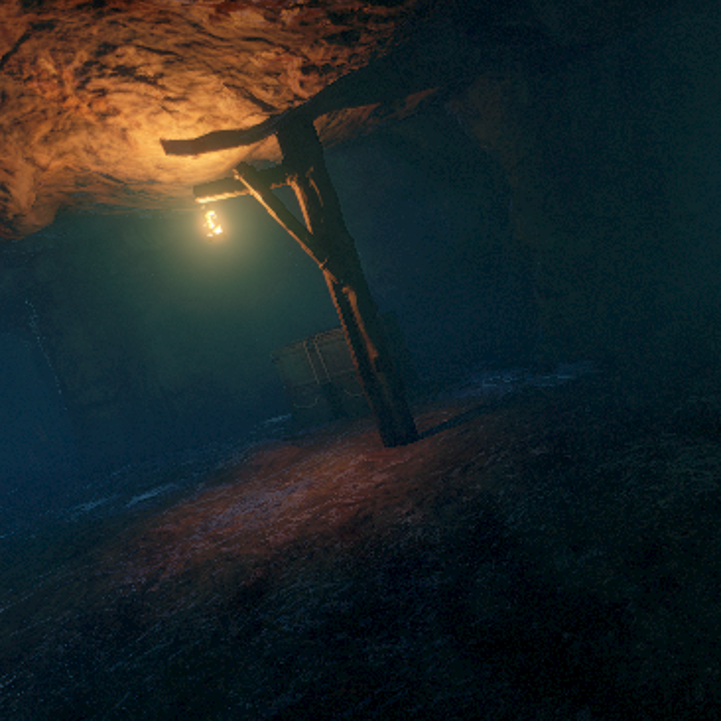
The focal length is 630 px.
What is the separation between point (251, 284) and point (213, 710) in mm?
14005

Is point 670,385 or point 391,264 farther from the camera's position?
point 391,264

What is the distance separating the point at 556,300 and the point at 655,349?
2.08 metres

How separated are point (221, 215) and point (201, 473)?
20.4ft

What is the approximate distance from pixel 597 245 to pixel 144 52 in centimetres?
752

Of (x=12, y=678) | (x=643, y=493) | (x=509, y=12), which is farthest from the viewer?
(x=509, y=12)

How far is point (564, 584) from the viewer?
13.7 ft

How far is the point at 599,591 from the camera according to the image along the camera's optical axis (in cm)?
391

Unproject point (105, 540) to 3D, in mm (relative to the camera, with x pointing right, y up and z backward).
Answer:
(-3719, -2734, -9799)

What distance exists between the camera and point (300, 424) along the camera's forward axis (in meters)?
13.5

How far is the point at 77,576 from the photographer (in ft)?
26.4

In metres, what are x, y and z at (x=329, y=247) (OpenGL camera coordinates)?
(-0.36, 1.53, -9.27)

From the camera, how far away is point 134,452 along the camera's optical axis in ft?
52.9

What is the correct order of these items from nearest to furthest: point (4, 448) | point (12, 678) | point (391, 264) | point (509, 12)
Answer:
point (12, 678)
point (509, 12)
point (391, 264)
point (4, 448)

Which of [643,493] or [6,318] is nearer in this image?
[643,493]

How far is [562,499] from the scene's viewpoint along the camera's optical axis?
5355 mm

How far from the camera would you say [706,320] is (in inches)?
374

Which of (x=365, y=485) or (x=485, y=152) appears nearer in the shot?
(x=365, y=485)

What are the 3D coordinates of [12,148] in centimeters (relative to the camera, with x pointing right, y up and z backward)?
(-389, 235, -833)

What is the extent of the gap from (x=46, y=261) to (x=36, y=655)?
1113 cm

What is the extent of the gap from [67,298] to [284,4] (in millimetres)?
11806

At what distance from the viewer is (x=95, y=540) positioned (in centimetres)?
992

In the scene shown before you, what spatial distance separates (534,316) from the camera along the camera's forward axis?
13693mm
